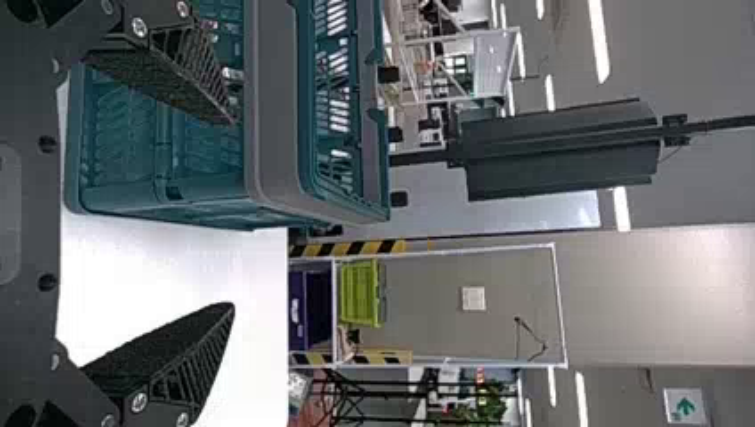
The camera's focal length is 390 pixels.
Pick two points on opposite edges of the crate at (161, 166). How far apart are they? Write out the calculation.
True size: about 39.4 cm
Edge pixels: (70, 114), (381, 114)
Size in pixels = 381 - 70 = 311 px
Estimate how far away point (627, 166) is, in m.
1.48
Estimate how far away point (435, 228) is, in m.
2.33
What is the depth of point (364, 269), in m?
2.01
